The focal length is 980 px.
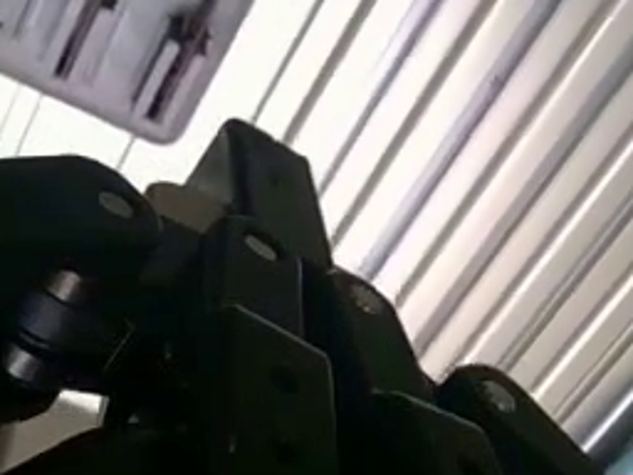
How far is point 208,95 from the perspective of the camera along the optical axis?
0.372 metres

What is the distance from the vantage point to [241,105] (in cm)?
37.6

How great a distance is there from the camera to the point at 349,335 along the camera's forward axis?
116 mm

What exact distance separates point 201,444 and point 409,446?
0.024 m

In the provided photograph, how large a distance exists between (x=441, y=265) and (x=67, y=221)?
1.075 ft

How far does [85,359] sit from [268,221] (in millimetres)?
38

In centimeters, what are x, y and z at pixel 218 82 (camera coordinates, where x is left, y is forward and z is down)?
(3.8, 37.0, -5.9)

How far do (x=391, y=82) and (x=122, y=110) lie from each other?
103 mm

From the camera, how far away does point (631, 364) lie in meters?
0.455

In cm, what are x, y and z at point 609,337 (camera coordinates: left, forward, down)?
(-12.8, 44.6, 4.4)

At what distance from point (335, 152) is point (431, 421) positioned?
0.295 metres

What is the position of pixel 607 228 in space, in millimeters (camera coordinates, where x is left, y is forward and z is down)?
(-119, 418, -4)

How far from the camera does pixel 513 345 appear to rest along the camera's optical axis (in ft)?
1.460

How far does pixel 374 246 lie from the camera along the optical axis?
0.413 m

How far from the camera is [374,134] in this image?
1.271 ft

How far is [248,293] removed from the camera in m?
0.109

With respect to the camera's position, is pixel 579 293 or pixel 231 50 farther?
pixel 579 293

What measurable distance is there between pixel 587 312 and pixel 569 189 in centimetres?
6.2

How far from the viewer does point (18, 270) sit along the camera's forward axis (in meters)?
0.098
